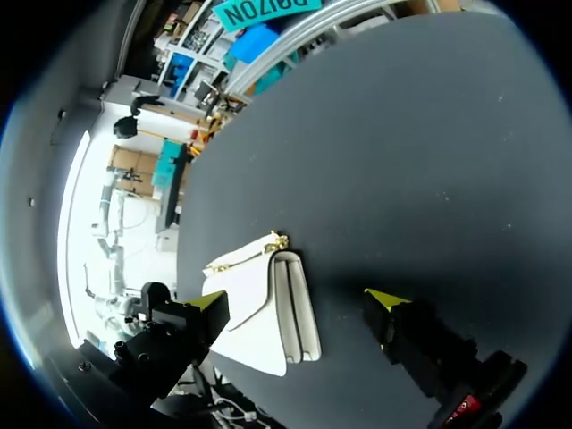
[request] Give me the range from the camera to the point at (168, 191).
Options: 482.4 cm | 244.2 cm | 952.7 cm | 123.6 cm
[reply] 123.6 cm
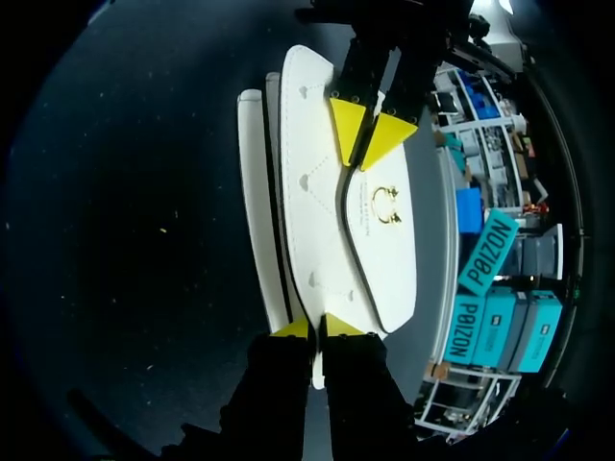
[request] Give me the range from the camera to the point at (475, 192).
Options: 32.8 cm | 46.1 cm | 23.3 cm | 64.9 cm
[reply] 64.9 cm
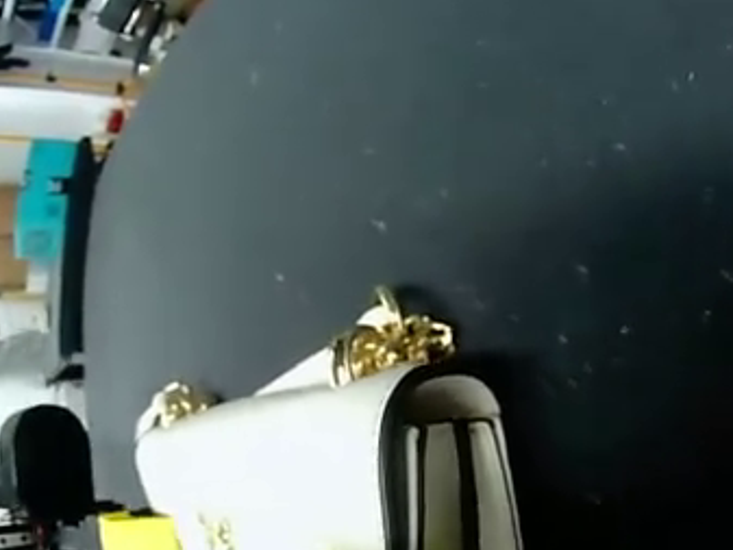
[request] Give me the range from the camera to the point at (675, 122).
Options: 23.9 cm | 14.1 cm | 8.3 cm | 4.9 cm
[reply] 8.3 cm
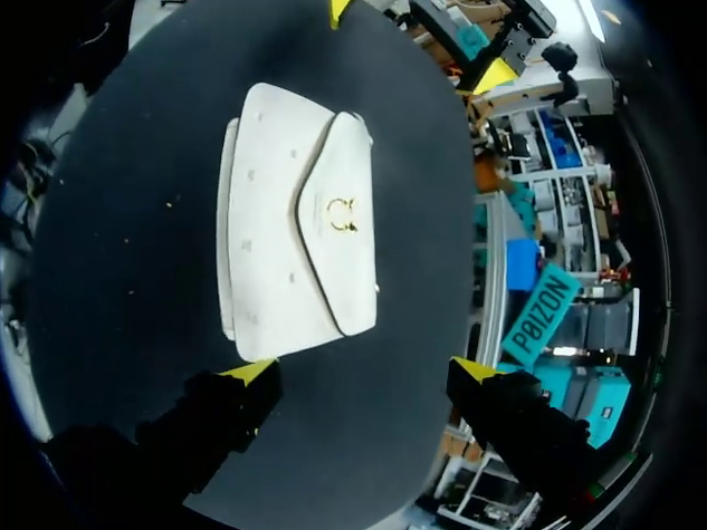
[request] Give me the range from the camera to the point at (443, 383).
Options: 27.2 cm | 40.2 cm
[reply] 40.2 cm
